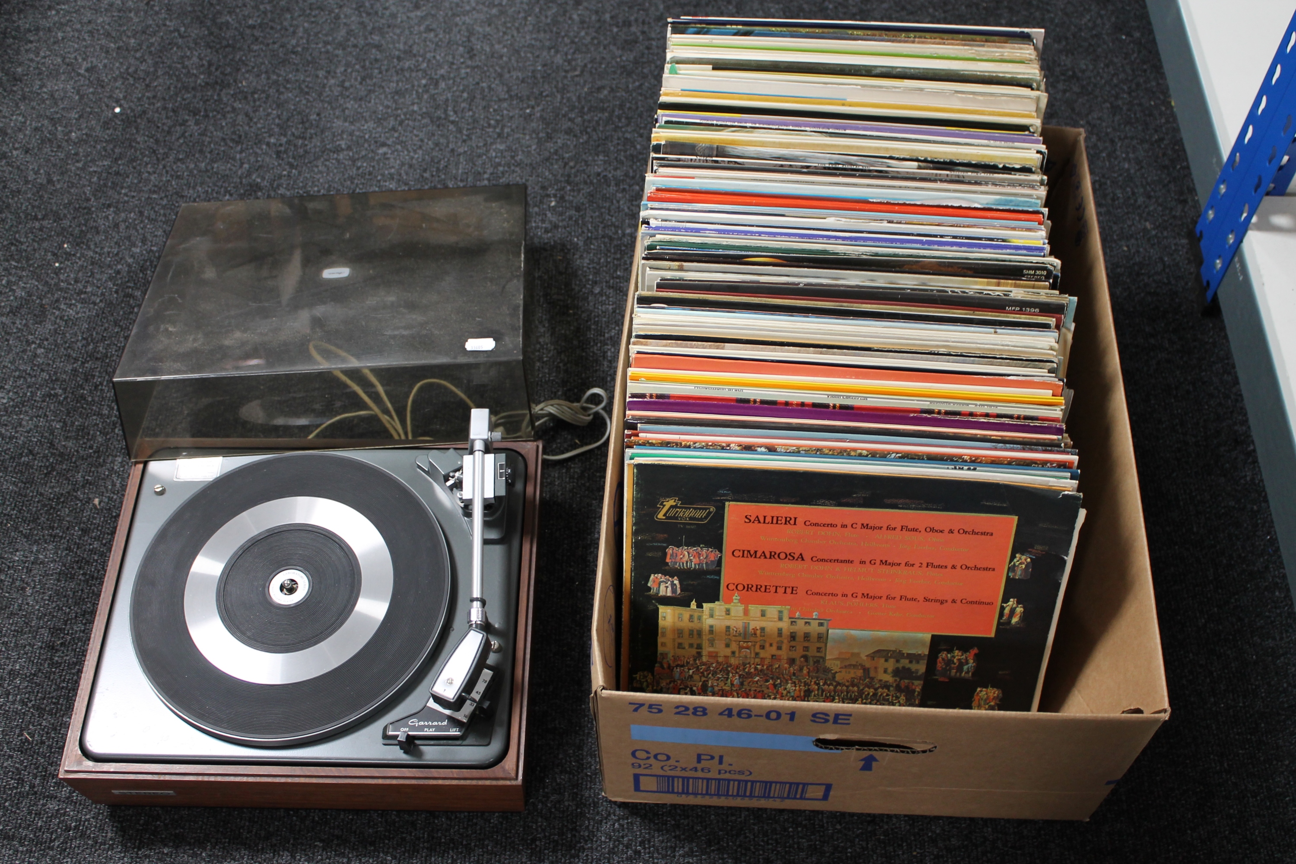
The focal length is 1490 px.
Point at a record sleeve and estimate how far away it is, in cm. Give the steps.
Location: (840, 587)
Opposite edges: (626, 579), (1062, 595)
Span in pixels = sqrt((1062 - 626)**2 + (595 - 579)**2) = 436 px
Physical span ~ 32.5 cm
Distance = focal length * physical span / span in pixels = 1490 * 32.5 / 436 = 111.1 cm
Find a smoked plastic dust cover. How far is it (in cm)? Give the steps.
Location: (331, 322)
Opposite edges: (117, 368), (525, 287)
Span in pixels = sqrt((525 - 117)**2 + (368 - 287)**2) = 416 px
Physical span ~ 36.9 cm
Distance = focal length * physical span / span in pixels = 1490 * 36.9 / 416 = 132.2 cm
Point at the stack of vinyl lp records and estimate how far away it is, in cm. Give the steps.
Location: (845, 371)
Opposite edges: (845, 702), (850, 23)
Span in pixels = sqrt((850 - 845)**2 + (702 - 23)**2) = 679 px
Physical span ~ 50.4 cm
Distance = focal length * physical span / span in pixels = 1490 * 50.4 / 679 = 110.6 cm
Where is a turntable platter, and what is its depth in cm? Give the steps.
Location: (289, 598)
Opposite edges: (147, 674), (434, 521)
Span in pixels = sqrt((434 - 147)**2 + (674 - 521)**2) = 325 px
Physical span ~ 25.3 cm
Distance = focal length * physical span / span in pixels = 1490 * 25.3 / 325 = 116.0 cm
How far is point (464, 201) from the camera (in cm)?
139.0
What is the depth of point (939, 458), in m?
1.079
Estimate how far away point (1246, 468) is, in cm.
139.0
